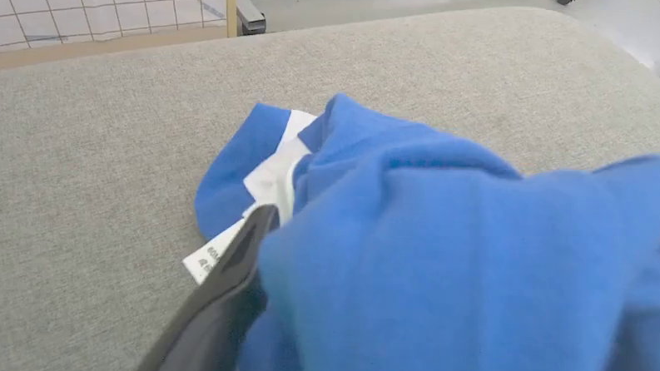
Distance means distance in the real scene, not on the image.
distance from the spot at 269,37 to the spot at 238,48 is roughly 3.2 cm
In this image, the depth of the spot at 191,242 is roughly 19.8 cm.
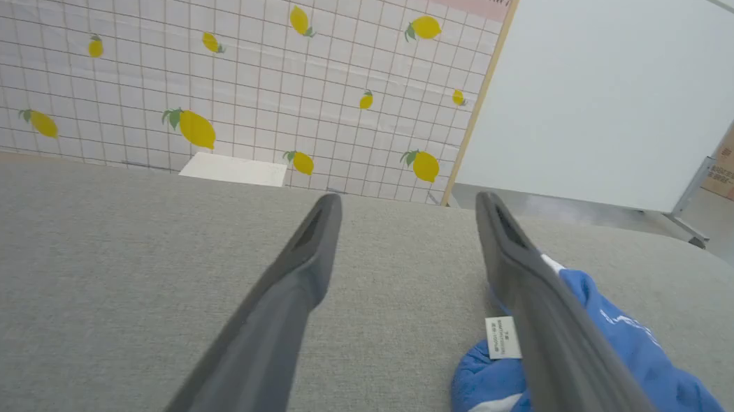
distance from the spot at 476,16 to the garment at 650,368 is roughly 78.3 cm
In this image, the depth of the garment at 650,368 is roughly 19.4 cm.
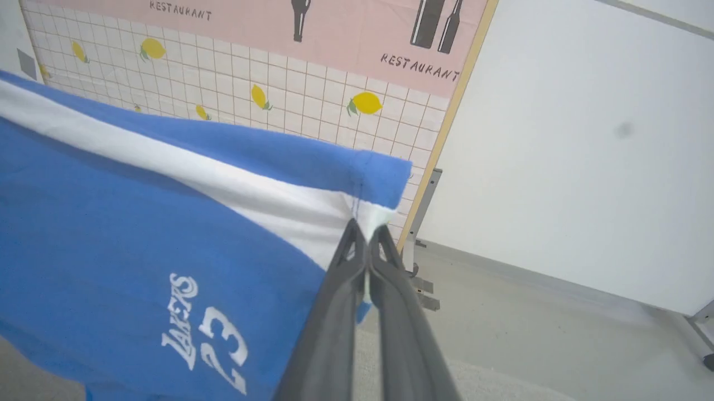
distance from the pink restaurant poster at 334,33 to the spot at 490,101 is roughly 44.1 cm
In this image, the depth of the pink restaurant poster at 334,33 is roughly 60.3 cm.
